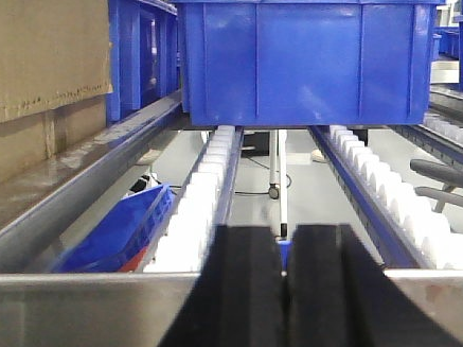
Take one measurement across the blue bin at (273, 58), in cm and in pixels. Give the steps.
Actual size ≈ 33.1 cm
Endpoints: (181, 58), (431, 60)
Apparent size = √((431 - 181)² + (60 - 58)²) = 250 px
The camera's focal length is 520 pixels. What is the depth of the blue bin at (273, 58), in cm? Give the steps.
Depth = focal length · actual size / apparent size = 520 · 33.1 / 250 = 68.8 cm
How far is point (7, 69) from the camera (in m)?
0.344
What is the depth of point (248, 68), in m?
0.683
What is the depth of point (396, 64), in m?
0.686
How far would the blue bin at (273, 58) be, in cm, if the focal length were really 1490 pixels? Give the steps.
Depth = focal length · actual size / apparent size = 1490 · 33.1 / 250 = 197.3 cm
